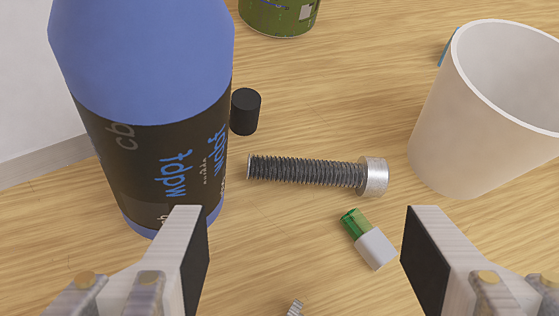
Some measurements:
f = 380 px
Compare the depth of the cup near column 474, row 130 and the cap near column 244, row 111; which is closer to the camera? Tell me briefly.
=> Going with the cup.
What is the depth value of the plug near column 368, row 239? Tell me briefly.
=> 20.6 cm.
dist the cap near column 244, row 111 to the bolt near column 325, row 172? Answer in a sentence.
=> They're about 6.0 cm apart.
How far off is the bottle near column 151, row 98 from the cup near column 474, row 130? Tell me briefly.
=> Somewhere around 15.7 cm.
